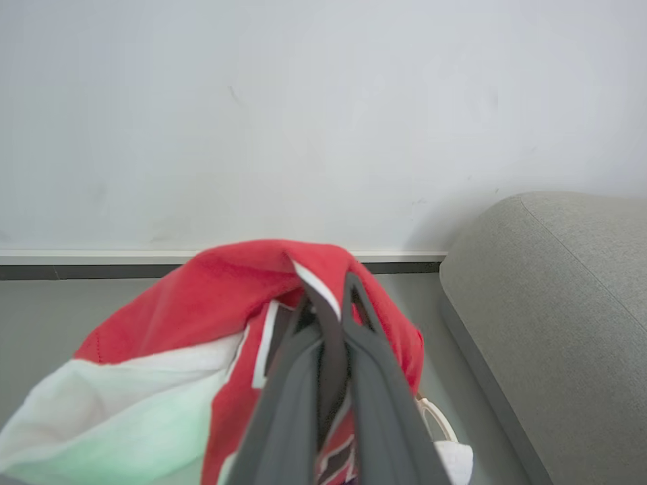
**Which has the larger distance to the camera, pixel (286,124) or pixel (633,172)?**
pixel (633,172)

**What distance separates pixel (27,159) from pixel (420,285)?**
787 mm

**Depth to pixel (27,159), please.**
464 mm

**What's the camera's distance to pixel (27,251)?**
557 mm

